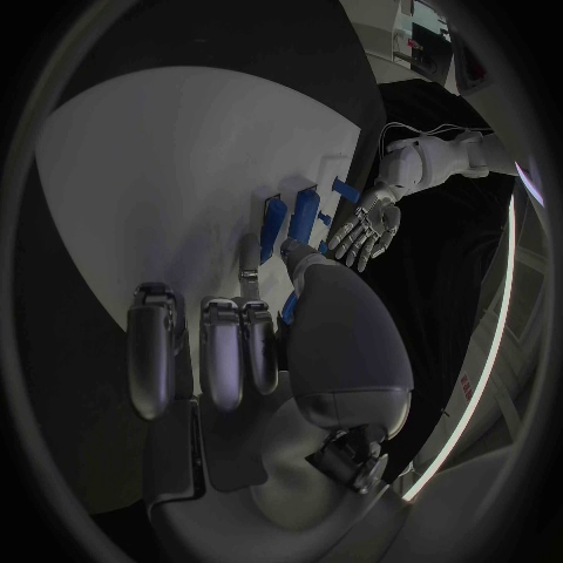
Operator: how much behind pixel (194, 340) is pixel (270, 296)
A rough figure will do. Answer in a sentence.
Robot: Depth-wise, pixel (270, 296) exceeds pixel (194, 340) by 0.09 m.
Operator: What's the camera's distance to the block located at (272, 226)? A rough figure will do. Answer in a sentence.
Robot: The block located at (272, 226) has a depth from the camera of 0.12 m.
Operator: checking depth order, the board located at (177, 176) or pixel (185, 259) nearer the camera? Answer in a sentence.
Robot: Comparing the board located at (177, 176) and pixel (185, 259), the smaller distance from the camera belongs to the board located at (177, 176).
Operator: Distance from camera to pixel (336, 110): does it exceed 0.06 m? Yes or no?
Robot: Yes
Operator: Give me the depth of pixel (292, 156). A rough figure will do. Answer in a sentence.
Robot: By my estimate, pixel (292, 156) is 0.13 m from the camera.
